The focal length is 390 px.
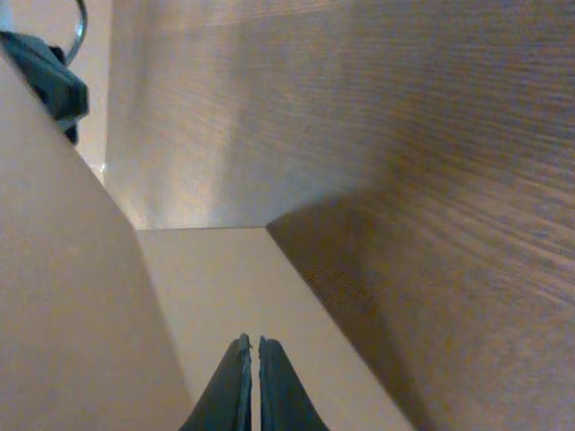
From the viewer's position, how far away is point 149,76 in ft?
1.845

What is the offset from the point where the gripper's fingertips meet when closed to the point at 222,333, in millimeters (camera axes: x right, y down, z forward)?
(-26, 26, 103)

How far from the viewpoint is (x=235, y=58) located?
0.335 meters

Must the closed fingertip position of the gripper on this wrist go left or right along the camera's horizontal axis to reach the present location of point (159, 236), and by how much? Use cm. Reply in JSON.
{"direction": "left", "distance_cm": 7.8}

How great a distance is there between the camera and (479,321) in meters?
0.164

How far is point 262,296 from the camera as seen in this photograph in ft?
0.766

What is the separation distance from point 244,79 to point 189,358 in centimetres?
23.2

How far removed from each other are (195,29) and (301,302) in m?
0.321

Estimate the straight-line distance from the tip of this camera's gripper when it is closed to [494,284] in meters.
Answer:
0.109

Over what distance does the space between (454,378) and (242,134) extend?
234 mm

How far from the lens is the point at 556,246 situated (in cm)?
14.1

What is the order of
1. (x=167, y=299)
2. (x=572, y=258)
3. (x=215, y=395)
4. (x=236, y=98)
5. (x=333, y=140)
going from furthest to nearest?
1. (x=236, y=98)
2. (x=333, y=140)
3. (x=167, y=299)
4. (x=572, y=258)
5. (x=215, y=395)

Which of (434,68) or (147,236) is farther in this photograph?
(147,236)

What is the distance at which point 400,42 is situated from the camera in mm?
192

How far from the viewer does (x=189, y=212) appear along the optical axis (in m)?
0.430

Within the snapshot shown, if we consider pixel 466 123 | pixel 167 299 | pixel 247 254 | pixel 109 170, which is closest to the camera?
pixel 466 123

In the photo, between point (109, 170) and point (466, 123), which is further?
point (109, 170)

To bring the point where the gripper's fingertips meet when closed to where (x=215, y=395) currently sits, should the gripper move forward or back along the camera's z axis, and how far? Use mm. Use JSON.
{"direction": "back", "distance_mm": 31}

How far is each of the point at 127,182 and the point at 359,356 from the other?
1.938 ft

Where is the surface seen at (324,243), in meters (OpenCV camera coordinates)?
(0.022, 0.017, 0.243)

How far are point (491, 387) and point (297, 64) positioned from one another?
21.1 cm

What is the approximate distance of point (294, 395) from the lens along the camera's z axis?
0.212 feet

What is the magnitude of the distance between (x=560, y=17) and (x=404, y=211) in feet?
0.304

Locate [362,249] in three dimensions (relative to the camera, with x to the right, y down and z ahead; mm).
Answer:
(40, 19, 216)

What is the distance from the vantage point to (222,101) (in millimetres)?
358

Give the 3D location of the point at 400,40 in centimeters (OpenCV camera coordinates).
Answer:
(5.5, -8.5, 19.2)
